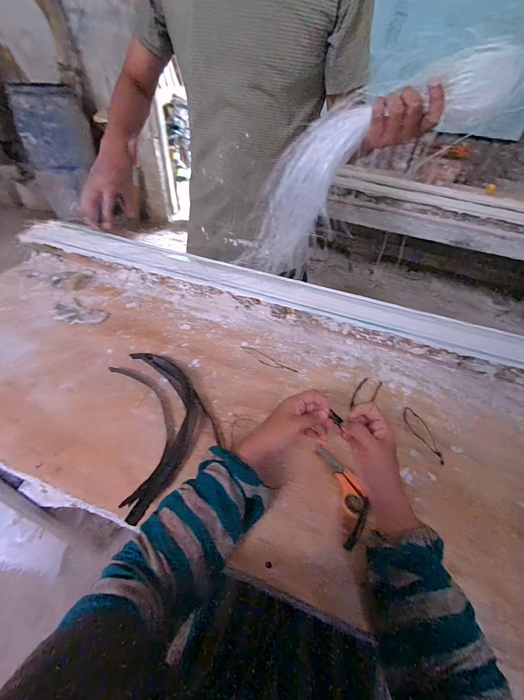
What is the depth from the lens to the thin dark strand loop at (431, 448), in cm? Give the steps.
Edge pixels: (401, 413), (444, 463)
Physical size parallel to the image plane ≈ 11.2 cm
Size in pixels = √((444 − 401)² + (463 − 413)²) = 66 px
Focal length ≈ 300 px
Depth = focal length × physical size ÷ size in pixels = 300 × 11.2 ÷ 66 = 50.9 cm
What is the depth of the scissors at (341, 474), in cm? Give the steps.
Edge pixels: (325, 448), (356, 516)
Physical size parallel to the image plane ≈ 11.3 cm
Size in pixels = √((356 − 325)² + (516 − 448)²) = 75 px
Depth = focal length × physical size ÷ size in pixels = 300 × 11.3 ÷ 75 = 45.2 cm
